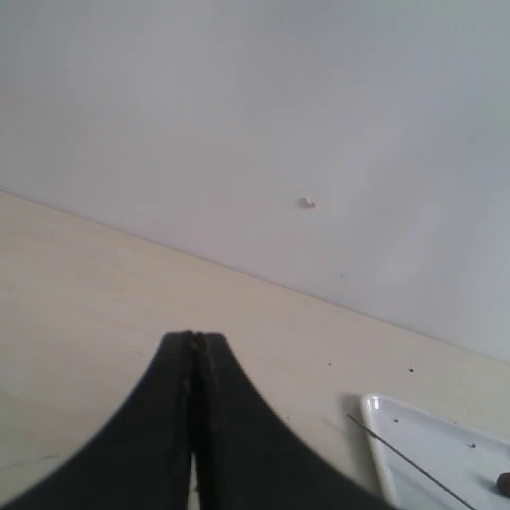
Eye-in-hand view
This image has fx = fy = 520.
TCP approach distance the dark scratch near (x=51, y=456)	17.8 cm.
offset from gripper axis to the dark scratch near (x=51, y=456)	9.6 cm to the left, 19.4 cm down.
